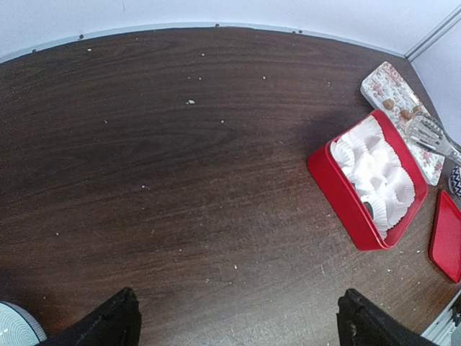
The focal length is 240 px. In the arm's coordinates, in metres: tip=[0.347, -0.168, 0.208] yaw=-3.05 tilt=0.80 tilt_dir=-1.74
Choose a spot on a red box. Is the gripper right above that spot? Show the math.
Red box: at (340, 192)
Spot straight below the gripper: (196, 277)
Offset right in the picture ≈ 0.190 m
Offset up in the picture ≈ 0.109 m
Picture right, in the arm's axes = (cos(yaw), sin(yaw)) = (cos(-3.05), sin(-3.05)) = (-0.996, -0.091)
Picture up, in the arm's axes = (-sin(yaw), cos(yaw)) = (0.091, -0.996)
Move = offset right · picture right + offset up · picture up = 0.190 · (-0.996, -0.091) + 0.109 · (0.091, -0.996) = (-0.179, -0.126) m
Goal = tip + move = (0.347, -0.168) + (-0.179, -0.126) = (0.168, -0.294) m
Distance to move = √((-0.179)² + (-0.126)²) = 0.219 m
Lined up (within 0.02 m)? 0.219 ≥ 0.02, so no
